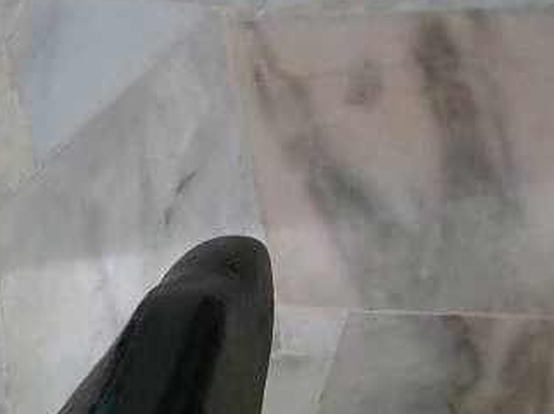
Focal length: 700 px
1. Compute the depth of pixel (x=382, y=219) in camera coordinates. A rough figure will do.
About 27 inches.
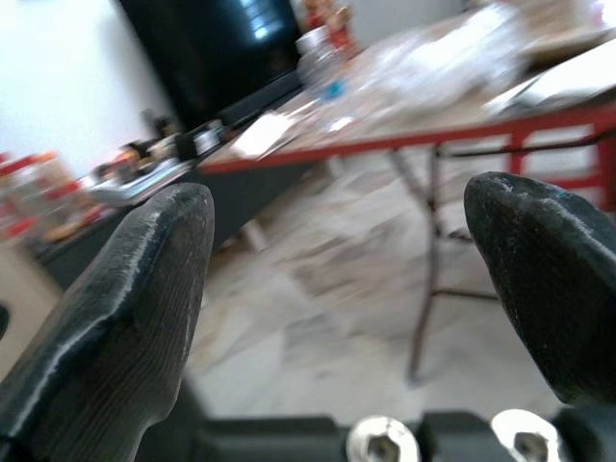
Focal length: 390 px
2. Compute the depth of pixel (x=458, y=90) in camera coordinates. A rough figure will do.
About 19 inches.
